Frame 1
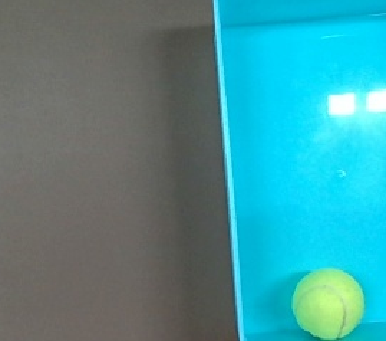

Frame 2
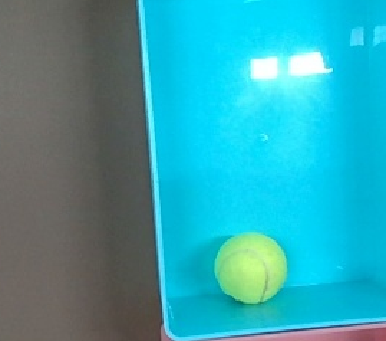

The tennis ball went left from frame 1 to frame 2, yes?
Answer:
Yes
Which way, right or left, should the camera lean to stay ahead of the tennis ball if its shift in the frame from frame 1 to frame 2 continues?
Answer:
Left
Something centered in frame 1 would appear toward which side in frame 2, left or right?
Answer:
Left
